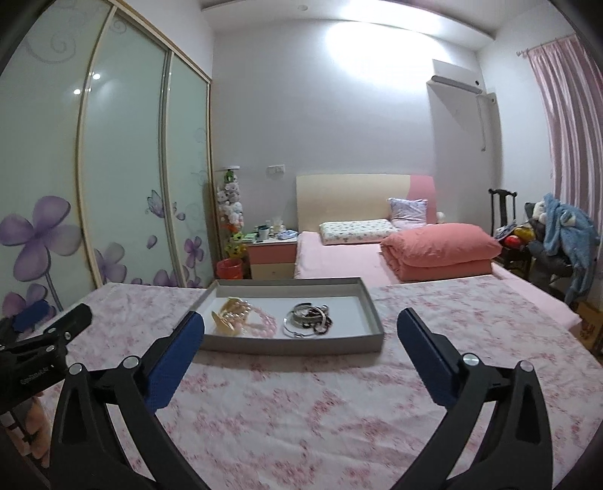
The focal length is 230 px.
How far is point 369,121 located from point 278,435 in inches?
97.85

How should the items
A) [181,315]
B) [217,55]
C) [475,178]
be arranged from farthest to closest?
[475,178] → [217,55] → [181,315]

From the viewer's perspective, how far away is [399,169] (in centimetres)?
216.4

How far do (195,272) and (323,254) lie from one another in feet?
3.615

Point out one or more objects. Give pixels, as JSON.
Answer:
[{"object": "tangled bangles", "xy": [309, 319]}]

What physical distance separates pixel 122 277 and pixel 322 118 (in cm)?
216.3

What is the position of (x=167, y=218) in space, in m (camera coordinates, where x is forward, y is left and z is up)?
(1.486, 0.969, 0.189)

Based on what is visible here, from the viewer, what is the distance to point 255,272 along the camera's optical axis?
6.975 feet

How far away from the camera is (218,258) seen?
93.96 inches

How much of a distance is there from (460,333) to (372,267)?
111.8 centimetres

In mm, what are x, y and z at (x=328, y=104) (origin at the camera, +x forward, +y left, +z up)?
(2038, -271, 1412)

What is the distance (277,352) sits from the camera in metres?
0.304

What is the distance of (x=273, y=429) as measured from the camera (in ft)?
0.611

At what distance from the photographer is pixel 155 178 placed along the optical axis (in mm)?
1329

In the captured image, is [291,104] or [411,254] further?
[291,104]

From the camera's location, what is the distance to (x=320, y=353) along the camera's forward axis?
0.983ft

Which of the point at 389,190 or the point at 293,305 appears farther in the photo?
the point at 389,190

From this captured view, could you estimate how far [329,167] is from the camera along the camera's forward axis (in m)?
2.195
